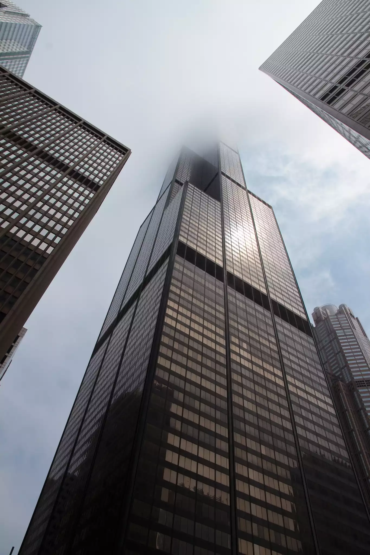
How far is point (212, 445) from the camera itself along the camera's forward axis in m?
57.2

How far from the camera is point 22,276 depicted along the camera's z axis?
45.8 m

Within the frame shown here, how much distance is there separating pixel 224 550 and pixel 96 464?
93.7ft

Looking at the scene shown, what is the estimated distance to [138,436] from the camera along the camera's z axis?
2060 inches

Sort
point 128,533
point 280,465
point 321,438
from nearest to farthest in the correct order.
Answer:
point 128,533
point 280,465
point 321,438

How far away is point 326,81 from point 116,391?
77.8m

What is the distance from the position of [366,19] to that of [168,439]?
280 feet

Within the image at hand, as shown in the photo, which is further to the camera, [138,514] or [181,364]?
[181,364]

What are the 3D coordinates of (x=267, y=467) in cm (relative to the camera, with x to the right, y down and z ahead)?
(1378, 3180, 6062)

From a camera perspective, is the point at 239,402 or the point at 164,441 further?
the point at 239,402

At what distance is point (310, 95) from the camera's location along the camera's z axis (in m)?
79.8

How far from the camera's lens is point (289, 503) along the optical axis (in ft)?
188

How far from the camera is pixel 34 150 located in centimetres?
7338

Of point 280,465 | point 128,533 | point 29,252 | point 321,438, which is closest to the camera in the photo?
point 128,533

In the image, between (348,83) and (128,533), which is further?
(348,83)

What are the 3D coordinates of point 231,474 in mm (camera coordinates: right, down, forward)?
(7147, 29970, 55250)

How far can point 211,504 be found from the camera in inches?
1964

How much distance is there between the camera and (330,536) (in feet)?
189

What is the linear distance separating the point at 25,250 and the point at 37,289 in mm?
6892

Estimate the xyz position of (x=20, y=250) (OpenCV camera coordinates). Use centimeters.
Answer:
(-2219, -368, 4897)

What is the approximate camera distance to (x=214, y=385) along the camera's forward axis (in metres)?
67.1

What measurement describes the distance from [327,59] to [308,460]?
82.8 meters

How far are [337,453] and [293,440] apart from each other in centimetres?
1230
